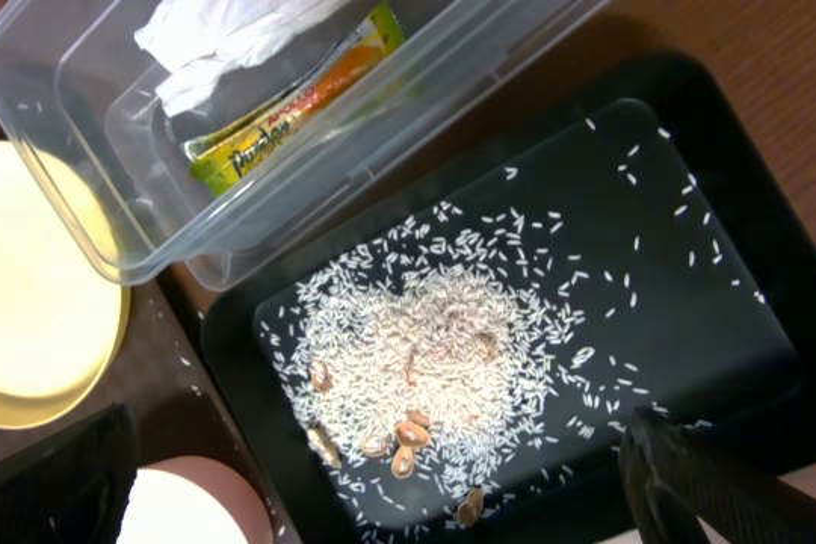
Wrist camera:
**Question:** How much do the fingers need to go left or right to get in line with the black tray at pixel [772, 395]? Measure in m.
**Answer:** Maybe 0.191 m right.

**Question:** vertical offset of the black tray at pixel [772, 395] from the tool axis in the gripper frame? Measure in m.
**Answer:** Move the gripper 0.081 m down.

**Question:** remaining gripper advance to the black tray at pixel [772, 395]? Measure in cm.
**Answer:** About 11.7 cm along the axis.

